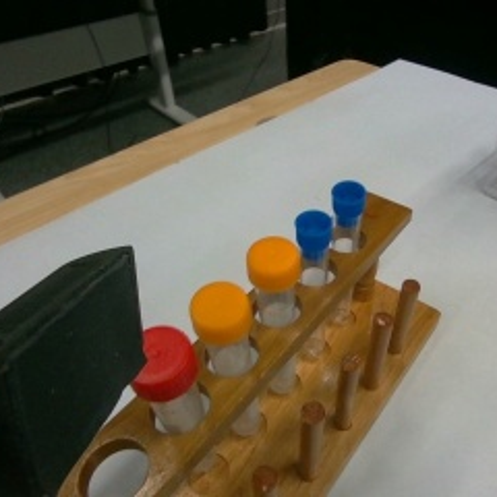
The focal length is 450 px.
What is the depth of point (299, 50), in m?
1.550
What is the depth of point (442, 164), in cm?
46.0
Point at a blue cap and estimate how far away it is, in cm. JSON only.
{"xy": [313, 224], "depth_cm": 19.5}
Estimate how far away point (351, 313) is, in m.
0.294
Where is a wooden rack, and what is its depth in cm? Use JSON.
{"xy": [268, 450], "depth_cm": 22.6}
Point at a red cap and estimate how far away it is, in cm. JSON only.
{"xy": [164, 379], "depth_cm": 13.6}
